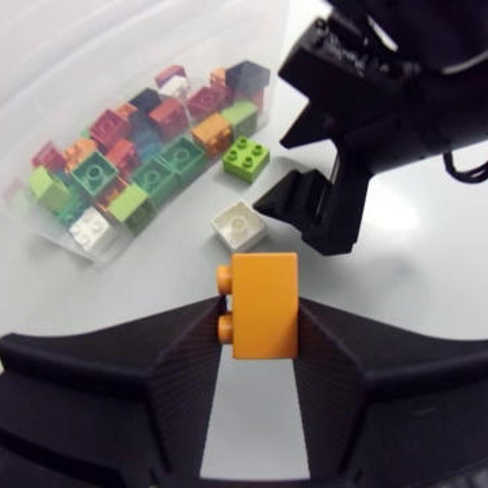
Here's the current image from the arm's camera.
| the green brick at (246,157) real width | 0.036m |
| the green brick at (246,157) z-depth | 0.264m |
